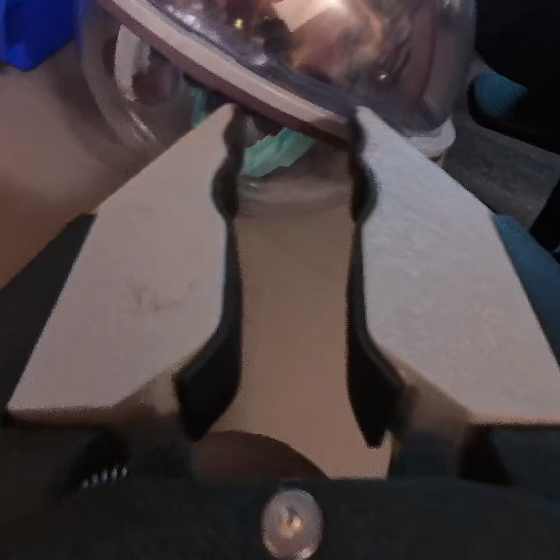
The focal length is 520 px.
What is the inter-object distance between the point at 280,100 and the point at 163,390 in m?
0.08

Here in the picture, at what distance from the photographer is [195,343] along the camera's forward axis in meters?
0.07

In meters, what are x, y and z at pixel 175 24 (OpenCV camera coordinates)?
(-0.027, -0.066, 0.125)

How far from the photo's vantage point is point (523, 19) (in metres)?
0.37

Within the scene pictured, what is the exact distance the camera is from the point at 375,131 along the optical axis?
0.11 m

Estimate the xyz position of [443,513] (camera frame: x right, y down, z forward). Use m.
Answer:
(0.016, 0.021, 0.057)

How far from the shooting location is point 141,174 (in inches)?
4.06

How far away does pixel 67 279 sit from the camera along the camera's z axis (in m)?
0.08

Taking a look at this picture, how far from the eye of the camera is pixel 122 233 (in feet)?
0.30

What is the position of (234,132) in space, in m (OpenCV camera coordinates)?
(-0.011, -0.035, 0.117)

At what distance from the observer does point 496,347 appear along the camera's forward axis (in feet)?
0.24

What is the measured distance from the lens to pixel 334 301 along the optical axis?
24.8 cm

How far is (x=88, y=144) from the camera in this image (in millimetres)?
250
